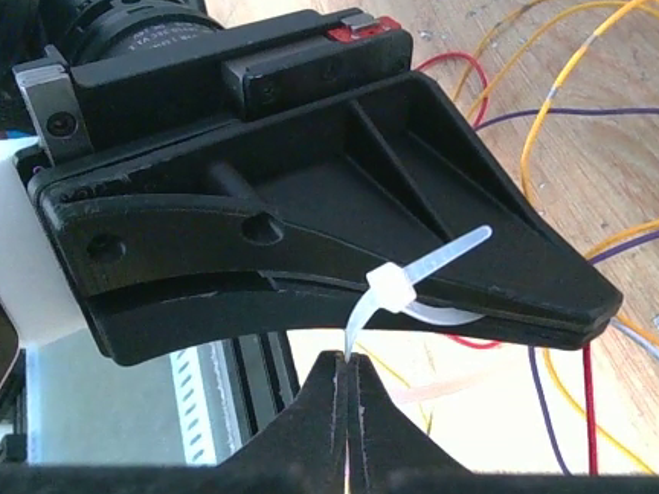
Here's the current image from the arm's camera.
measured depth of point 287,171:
6.1 in
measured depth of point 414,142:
6.6 in
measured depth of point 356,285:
5.5 in
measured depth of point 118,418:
20.3 in
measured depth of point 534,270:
5.3 in
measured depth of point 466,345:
9.8 in
